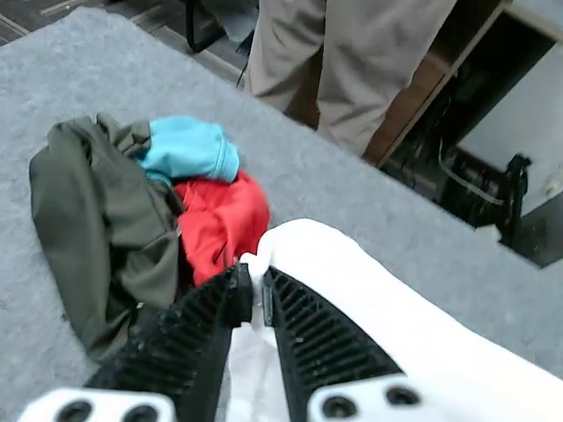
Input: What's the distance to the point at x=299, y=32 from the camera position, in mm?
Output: 771
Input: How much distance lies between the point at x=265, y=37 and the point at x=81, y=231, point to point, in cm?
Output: 59.1
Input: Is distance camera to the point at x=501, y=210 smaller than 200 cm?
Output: yes
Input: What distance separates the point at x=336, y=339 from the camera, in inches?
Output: 3.7
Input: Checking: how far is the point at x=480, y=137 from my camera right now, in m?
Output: 1.304
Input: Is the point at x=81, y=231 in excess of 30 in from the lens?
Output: no
